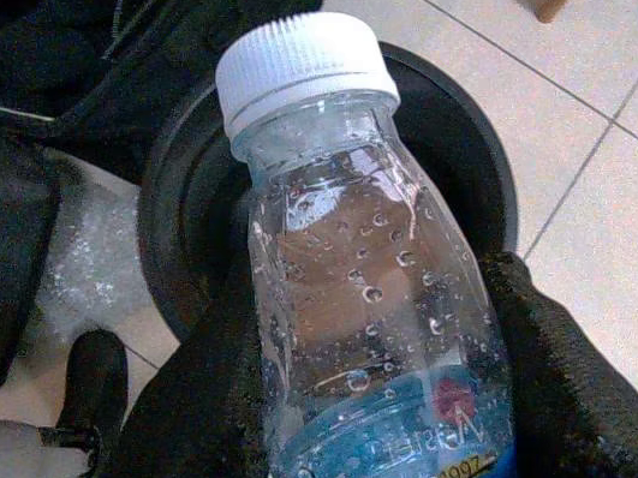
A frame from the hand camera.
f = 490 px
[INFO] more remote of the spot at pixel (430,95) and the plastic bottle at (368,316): The spot at pixel (430,95)
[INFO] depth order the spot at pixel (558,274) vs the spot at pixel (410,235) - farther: The spot at pixel (558,274)
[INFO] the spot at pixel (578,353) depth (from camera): 61 millimeters
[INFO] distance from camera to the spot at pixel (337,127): 77 millimeters
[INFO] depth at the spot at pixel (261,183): 82 millimeters
